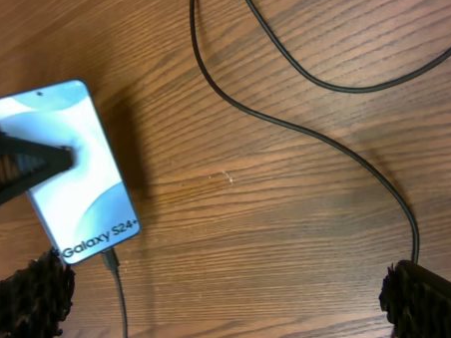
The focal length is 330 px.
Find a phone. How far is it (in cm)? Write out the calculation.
Position in the image: (82, 202)
Opposite edges: (33, 90), (108, 248)
Apparent size = sqrt((108 - 33)^2 + (248 - 90)^2) = 175 px
True size: about 15.3 cm
Distance from the camera = focal length * true size / apparent size = 330 * 15.3 / 175 = 28.9 cm
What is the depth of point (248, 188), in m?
0.313
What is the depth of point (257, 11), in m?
0.288
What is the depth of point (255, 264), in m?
0.319
